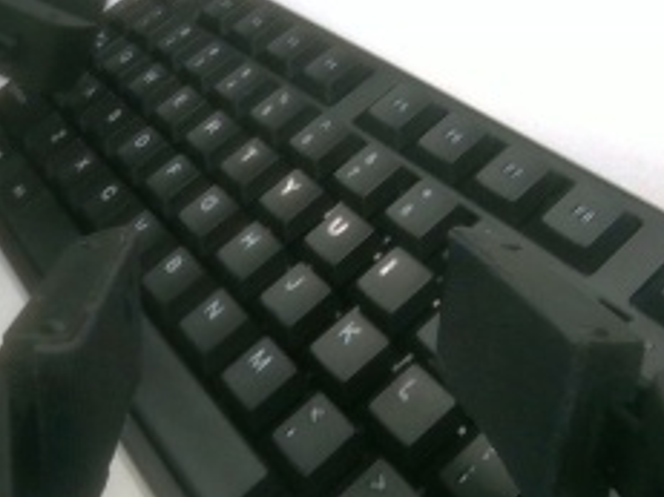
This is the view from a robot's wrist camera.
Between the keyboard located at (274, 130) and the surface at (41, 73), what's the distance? 7.0 centimeters
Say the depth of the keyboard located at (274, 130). 18.4 centimeters
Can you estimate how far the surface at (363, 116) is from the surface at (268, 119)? 2.8 centimeters
